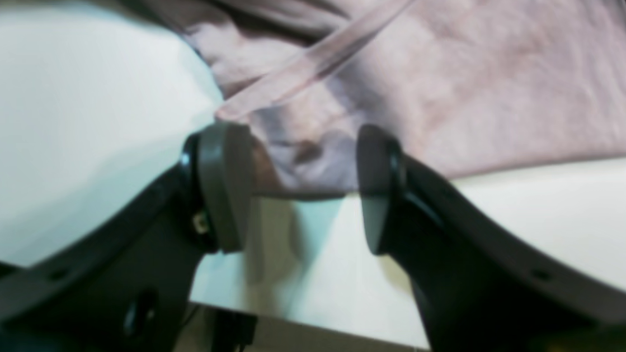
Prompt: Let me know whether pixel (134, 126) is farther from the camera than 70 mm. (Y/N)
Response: Y

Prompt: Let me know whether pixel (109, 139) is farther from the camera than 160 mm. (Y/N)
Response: N

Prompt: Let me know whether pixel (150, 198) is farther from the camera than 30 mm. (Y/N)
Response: Y

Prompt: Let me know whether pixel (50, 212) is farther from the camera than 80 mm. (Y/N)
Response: Y

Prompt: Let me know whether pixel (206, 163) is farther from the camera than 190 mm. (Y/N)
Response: N

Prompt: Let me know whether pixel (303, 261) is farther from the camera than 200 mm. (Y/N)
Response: N

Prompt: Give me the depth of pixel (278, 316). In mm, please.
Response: ~123 mm

